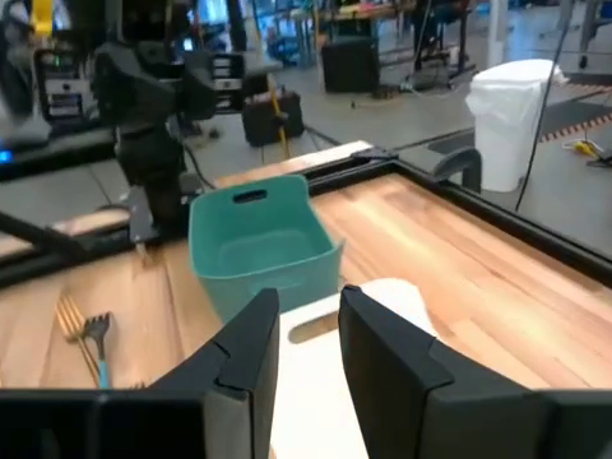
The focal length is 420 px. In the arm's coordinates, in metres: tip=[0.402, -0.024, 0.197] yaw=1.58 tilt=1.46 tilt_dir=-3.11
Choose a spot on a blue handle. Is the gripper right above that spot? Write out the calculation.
Blue handle: pixel (102, 362)
Spot straight below the gripper: below the picture
Gap right in the picture ≈ -0.204 m
Gap up in the picture ≈ 0.200 m
Picture right, in the arm's axes = (cos(yaw), sin(yaw)) = (cos(1.58), sin(1.58)) = (-0.009, 1.000)
Picture up, in the arm's axes = (-sin(yaw), cos(yaw)) = (-1.000, -0.009)
Move = gap right * picture right + gap up * picture up = -0.204 * (-0.009, 1.000) + 0.200 * (-1.000, -0.009) = (-0.198, -0.206) m
New position = tip + move = (0.402, -0.024) + (-0.198, -0.206) = (0.204, -0.230) m
Distance to move = sqrt((-0.198)^2 + (-0.206)^2) = 0.286 m
Lined up (within 0.02 m)? 0.286 >= 0.02, so no
